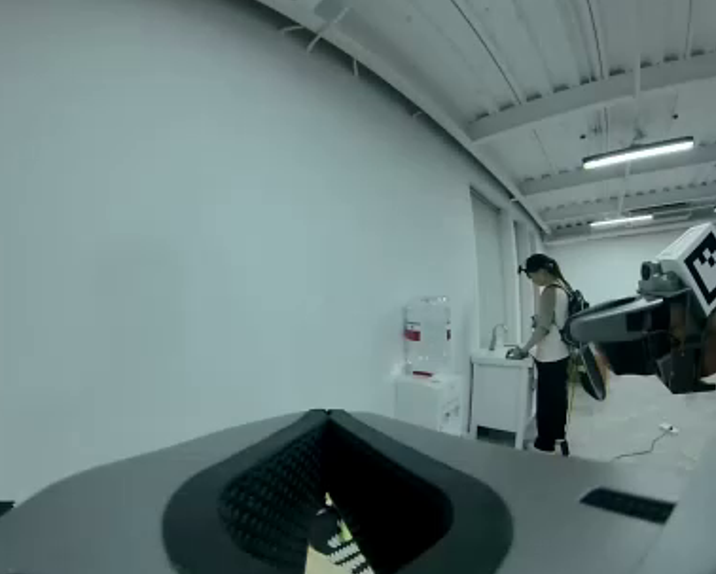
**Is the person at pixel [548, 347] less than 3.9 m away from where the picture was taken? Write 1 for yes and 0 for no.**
1

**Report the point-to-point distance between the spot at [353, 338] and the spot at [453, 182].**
approximately 1.90 m

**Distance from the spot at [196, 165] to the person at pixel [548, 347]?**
approximately 2.65 m

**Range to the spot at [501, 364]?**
approximately 2.30 m

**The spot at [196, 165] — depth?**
approximately 0.90 m

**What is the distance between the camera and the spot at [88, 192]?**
approximately 0.63 m

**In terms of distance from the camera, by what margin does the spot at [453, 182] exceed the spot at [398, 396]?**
approximately 0.90 m

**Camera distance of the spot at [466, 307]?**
approximately 2.48 m

